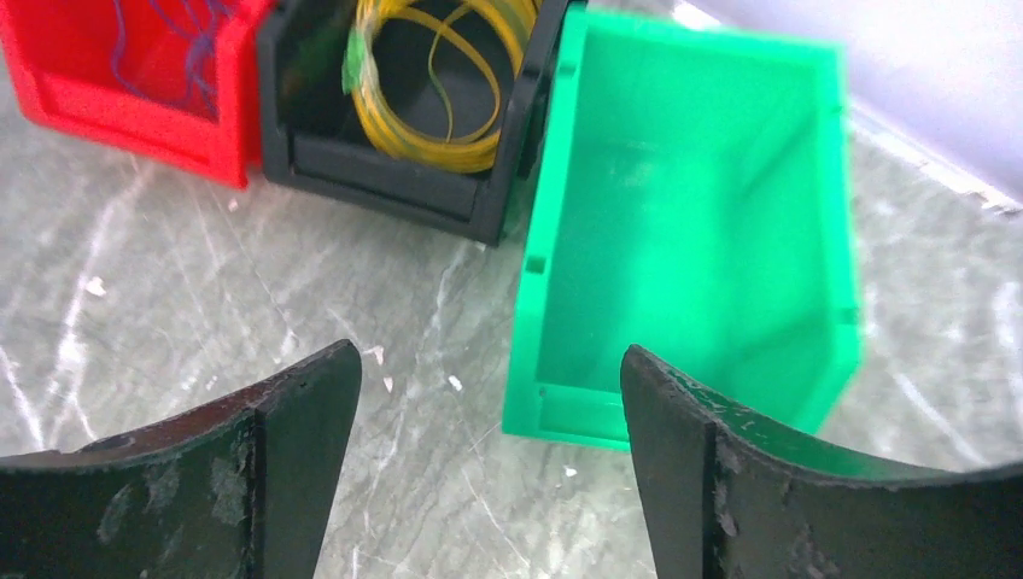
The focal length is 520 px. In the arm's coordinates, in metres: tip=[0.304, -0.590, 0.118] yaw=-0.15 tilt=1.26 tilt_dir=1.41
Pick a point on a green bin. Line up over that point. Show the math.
Green bin: pixel (687, 259)
Going straight down, the gripper lands at: (488, 410)
Offset right in the image ≈ 0.101 m
Offset up in the image ≈ 0.078 m
Image right, in the arm's axes = (cos(yaw), sin(yaw)) = (cos(-0.15), sin(-0.15)) = (0.989, -0.149)
Image up, in the arm's axes = (-sin(yaw), cos(yaw)) = (0.149, 0.989)
Move = offset right × image right + offset up × image up = 0.101 × (0.989, -0.149) + 0.078 × (0.149, 0.989) = (0.112, 0.062) m
New position = tip + move = (0.304, -0.590) + (0.112, 0.062) = (0.416, -0.528) m
Distance to move = √(0.112² + 0.062²) = 0.128 m
Already lined up (within 0.02 m)? 0.128 ≥ 0.02, so no
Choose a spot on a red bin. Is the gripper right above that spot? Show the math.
Red bin: pixel (136, 77)
Going straight down, the gripper lands at: (488, 410)
Offset right in the image ≈ -0.203 m
Offset up in the image ≈ 0.176 m
Image right, in the arm's axes = (cos(yaw), sin(yaw)) = (cos(-0.15), sin(-0.15)) = (0.989, -0.149)
Image up, in the arm's axes = (-sin(yaw), cos(yaw)) = (0.149, 0.989)
Move = offset right × image right + offset up × image up = -0.203 × (0.989, -0.149) + 0.176 × (0.149, 0.989) = (-0.175, 0.204) m
New position = tip + move = (0.304, -0.590) + (-0.175, 0.204) = (0.129, -0.386) m
Distance to move = √((-0.175)² + 0.204²) = 0.269 m
Lined up (within 0.02 m)? 0.269 ≥ 0.02, so no
